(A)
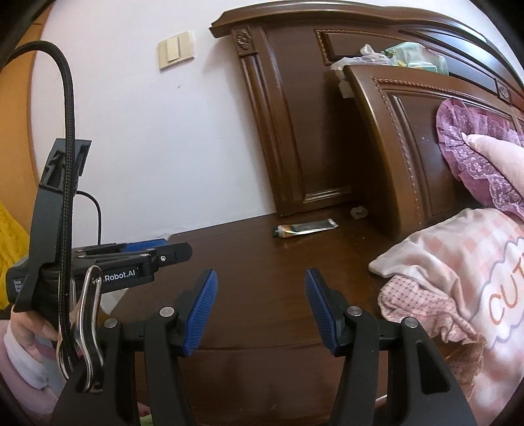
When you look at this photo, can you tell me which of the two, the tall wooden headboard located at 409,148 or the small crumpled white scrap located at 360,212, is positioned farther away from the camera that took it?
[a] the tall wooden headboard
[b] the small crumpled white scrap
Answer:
b
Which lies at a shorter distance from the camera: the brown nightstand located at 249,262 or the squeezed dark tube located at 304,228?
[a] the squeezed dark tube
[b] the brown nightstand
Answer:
b
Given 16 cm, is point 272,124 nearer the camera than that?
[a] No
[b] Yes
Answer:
a
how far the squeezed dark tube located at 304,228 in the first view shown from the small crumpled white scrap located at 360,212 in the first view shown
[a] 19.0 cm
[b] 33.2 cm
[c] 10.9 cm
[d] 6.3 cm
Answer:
c
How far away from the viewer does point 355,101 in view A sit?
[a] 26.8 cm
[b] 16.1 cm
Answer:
a
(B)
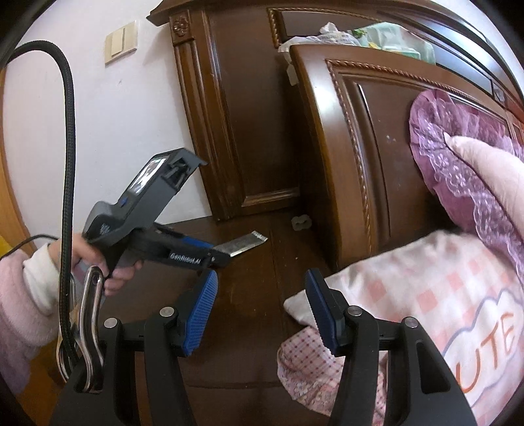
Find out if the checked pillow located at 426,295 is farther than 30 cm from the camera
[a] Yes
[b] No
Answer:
b
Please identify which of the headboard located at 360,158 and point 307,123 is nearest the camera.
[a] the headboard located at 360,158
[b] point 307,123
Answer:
a
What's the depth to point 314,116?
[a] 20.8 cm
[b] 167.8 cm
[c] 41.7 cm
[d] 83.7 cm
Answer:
a
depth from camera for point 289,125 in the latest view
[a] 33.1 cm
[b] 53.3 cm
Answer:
a
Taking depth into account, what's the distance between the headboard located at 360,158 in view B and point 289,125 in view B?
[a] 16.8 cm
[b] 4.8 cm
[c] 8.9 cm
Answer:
a
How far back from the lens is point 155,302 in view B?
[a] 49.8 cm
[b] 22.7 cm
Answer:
b
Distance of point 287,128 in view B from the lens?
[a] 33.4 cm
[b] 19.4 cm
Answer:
a
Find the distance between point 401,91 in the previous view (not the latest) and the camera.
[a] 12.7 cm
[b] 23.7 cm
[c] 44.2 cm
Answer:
b
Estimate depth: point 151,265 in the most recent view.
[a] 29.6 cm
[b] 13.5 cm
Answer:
a
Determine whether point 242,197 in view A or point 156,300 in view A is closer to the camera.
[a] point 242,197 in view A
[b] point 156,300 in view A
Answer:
b
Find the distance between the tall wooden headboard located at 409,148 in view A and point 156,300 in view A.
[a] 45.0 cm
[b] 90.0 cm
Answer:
a
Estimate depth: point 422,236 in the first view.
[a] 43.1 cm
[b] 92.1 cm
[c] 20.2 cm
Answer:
c
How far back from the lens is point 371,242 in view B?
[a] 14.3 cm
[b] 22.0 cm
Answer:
b
